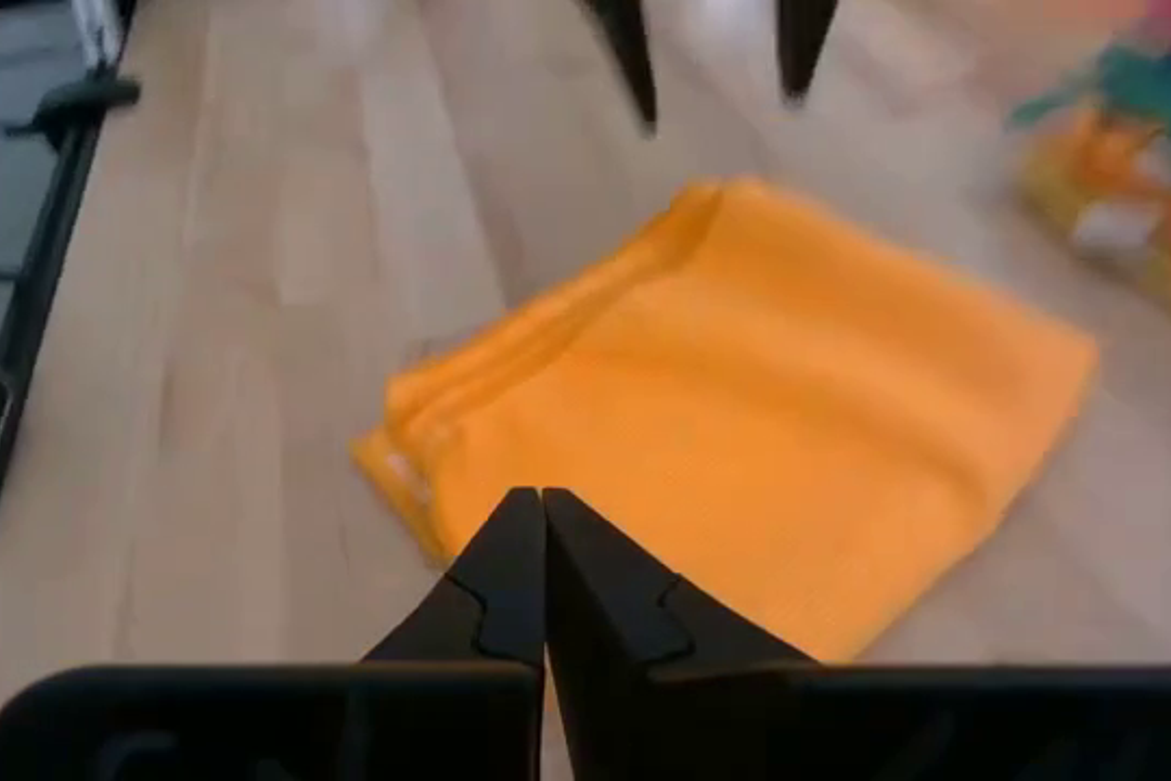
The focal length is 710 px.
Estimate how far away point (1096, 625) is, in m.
0.185
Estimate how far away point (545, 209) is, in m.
0.313
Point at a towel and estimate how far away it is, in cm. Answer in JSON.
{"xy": [747, 413], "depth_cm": 22.1}
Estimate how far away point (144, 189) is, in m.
0.353
